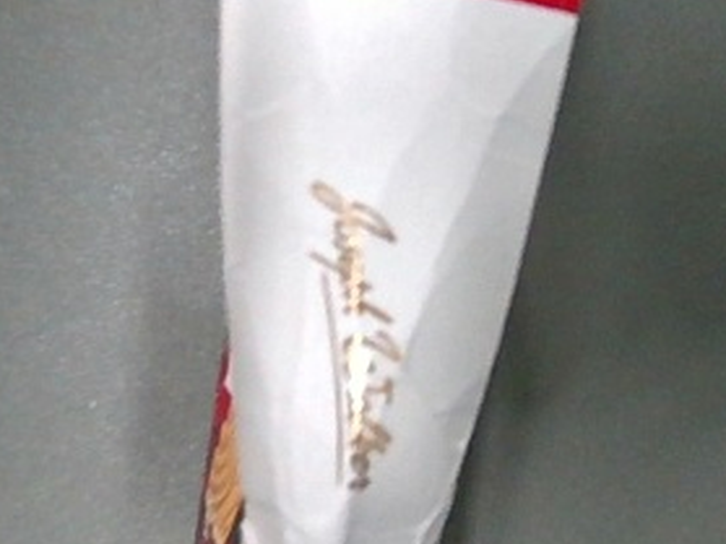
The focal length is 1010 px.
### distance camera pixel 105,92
20.3 centimeters.

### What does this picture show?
It shows a close view of a white, creased wrapper or packet with gold handwriting-style lettering and touches of red, on a grey surface.

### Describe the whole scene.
A white wrapper or packet with a slightly creased surface lies against a plain grey background. Shiny gold script, like a signature with a line beside it, runs down its front. There is red at its top right corner, and a bit of red and golden-tan pattern shows at its lower left edge.

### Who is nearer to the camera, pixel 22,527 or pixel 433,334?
Pixel 433,334.

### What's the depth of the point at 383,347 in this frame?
11.1 centimeters.

